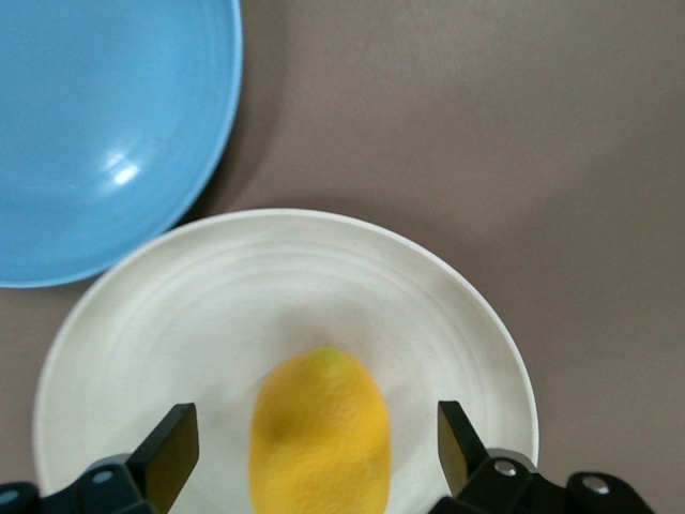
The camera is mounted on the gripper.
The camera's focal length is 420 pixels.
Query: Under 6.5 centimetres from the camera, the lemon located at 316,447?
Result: No.
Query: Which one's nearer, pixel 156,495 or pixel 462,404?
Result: pixel 156,495
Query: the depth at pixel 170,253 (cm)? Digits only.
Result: 17.0
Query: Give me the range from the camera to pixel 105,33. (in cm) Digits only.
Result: 17.5
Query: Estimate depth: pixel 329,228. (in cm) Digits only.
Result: 17.2
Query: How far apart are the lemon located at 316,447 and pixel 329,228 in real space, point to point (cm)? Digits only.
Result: 8.4
